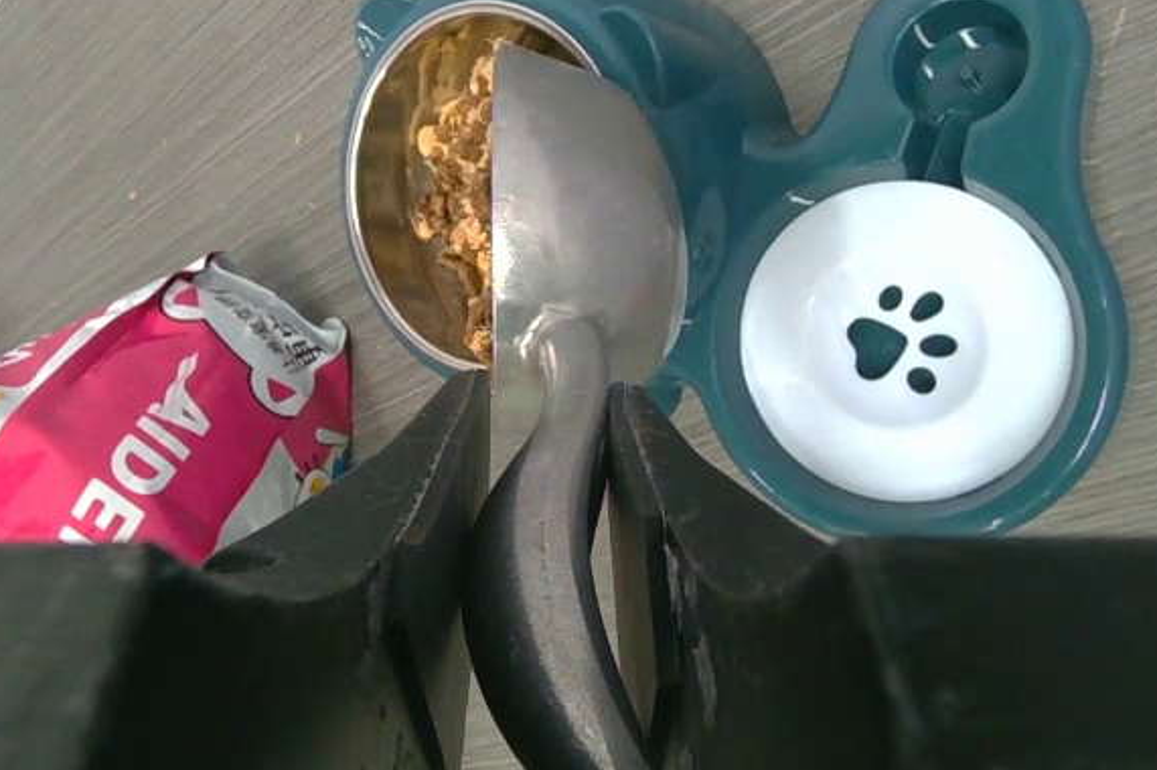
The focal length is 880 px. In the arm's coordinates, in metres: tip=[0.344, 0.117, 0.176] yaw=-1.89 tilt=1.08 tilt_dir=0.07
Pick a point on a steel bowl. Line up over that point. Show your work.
Steel bowl: at (414, 288)
Spot straight below the gripper: (542, 401)
Error right in the picture ≈ -0.133 m
Error up in the picture ≈ 0.033 m
Picture right, in the arm's axes = (cos(yaw), sin(yaw)) = (cos(-1.89), sin(-1.89)) = (-0.314, -0.949)
Picture up, in the arm's axes = (-sin(yaw), cos(yaw)) = (0.949, -0.314)
Move = error right * picture right + error up * picture up = -0.133 * (-0.314, -0.949) + 0.033 * (0.949, -0.314) = (0.073, 0.116) m
Target = tip + move = (0.344, 0.117) + (0.073, 0.116) = (0.417, 0.233) m
Distance to move = sqrt(0.073^2 + 0.116^2) = 0.137 m
Lined up before moving (within 0.02 m)? 0.137 >= 0.02, so no
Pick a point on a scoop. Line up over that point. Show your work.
Scoop: at (588, 240)
Spot straight below the gripper: (542, 401)
Error right in the picture ≈ 0.000 m
Error up in the picture ≈ 0.029 m
Picture right, in the arm's axes = (cos(yaw), sin(yaw)) = (cos(-1.89), sin(-1.89)) = (-0.314, -0.949)
Picture up, in the arm's axes = (-sin(yaw), cos(yaw)) = (0.949, -0.314)
Move = error right * picture right + error up * picture up = 0.000 * (-0.314, -0.949) + 0.029 * (0.949, -0.314) = (0.028, -0.009) m
Target = tip + move = (0.344, 0.117) + (0.028, -0.009) = (0.372, 0.108) m
Distance to move = sqrt(0.028^2 + (-0.009)^2) = 0.029 m
Lined up before moving (within 0.02 m)? 0.029 >= 0.02, so no
